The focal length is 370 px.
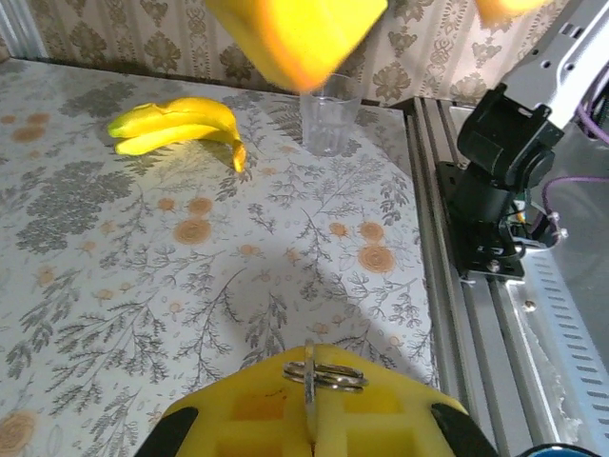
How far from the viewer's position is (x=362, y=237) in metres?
0.422

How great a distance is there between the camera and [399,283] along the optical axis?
38.1 centimetres

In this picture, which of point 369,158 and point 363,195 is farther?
point 369,158

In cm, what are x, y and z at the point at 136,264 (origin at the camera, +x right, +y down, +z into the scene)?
(-17.2, 3.5, 37.0)

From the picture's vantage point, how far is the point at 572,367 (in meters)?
0.330

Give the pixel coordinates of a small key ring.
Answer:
[328, 374]

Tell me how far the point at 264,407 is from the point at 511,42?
0.711 meters

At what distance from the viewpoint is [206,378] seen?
0.297m

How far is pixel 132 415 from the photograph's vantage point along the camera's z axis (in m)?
0.274

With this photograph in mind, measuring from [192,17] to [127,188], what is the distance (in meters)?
0.364

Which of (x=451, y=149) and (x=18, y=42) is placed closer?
(x=451, y=149)

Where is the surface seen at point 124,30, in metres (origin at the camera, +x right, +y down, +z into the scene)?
(-0.331, -0.357, 0.661)

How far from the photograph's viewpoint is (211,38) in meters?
0.653

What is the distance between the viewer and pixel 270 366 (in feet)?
0.264

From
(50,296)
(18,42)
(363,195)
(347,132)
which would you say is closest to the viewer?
(50,296)

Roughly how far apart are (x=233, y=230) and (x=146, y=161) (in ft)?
0.575

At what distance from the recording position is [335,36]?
70mm

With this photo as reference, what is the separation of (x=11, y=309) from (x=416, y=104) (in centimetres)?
63.6
